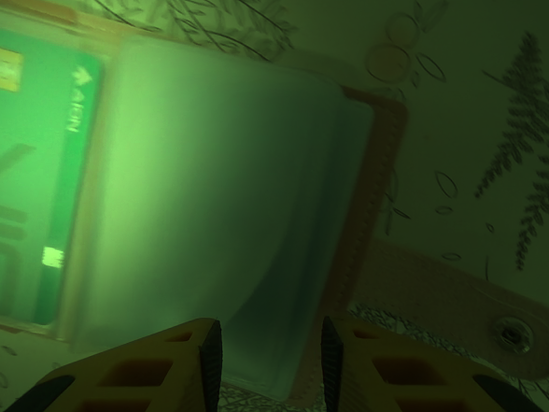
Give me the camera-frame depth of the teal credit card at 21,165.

Around 0.109 m

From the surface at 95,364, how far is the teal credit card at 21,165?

Around 0.073 m

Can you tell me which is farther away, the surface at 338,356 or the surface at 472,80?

The surface at 472,80

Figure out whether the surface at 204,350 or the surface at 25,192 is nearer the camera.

The surface at 204,350

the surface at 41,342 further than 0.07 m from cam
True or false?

True

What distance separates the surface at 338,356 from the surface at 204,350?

Around 0.028 m

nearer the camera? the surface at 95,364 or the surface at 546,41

The surface at 95,364

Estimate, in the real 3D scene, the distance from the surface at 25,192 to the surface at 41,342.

Around 0.054 m

